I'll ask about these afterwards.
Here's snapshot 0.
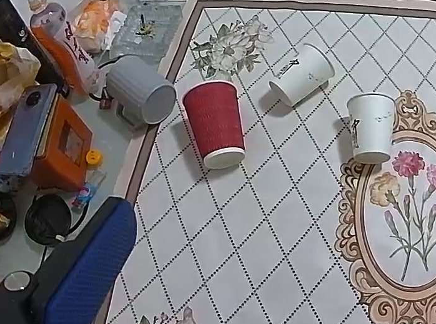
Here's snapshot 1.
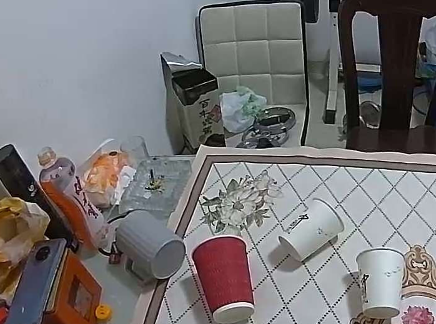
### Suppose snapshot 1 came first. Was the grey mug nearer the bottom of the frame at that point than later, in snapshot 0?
Yes

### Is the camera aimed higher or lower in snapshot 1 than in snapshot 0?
Higher

